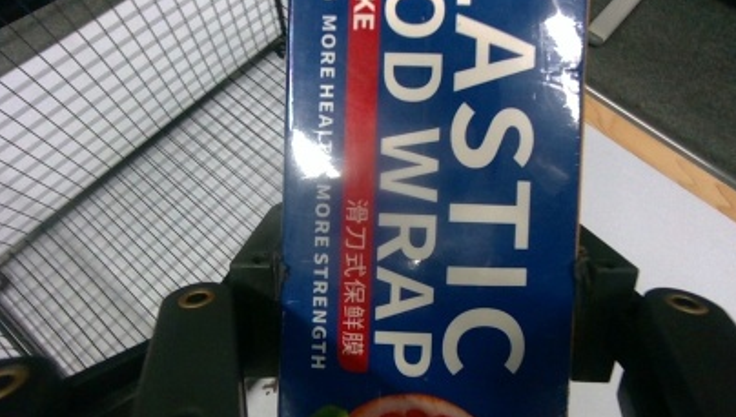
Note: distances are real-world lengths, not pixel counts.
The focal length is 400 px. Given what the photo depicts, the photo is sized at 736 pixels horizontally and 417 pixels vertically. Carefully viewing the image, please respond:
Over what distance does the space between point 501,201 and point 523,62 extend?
0.02m

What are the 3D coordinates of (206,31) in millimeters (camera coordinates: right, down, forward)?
(-129, -142, 319)

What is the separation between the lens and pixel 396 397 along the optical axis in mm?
60

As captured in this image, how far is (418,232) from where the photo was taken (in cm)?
6.0

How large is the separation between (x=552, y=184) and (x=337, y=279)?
3.7 cm

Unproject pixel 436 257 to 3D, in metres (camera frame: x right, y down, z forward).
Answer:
(0.010, 0.008, 0.060)

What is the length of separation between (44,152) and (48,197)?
0.04 meters

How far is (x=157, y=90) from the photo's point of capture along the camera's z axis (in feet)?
1.04

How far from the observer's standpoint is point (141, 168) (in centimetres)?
32.8

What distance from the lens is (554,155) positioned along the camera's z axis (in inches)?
2.41

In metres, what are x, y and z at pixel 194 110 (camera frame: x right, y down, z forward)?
(-0.153, -0.087, 0.349)

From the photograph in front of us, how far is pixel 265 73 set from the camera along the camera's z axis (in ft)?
1.20

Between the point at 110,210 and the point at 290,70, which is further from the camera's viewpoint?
the point at 110,210

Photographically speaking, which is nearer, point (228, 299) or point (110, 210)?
point (228, 299)

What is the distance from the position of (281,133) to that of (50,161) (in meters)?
0.17

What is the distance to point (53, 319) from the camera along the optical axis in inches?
11.21

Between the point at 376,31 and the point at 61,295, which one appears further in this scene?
the point at 61,295

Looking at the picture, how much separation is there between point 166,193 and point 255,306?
0.969 feet

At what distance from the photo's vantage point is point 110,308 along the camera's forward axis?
0.29 meters

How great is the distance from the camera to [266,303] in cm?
6.4
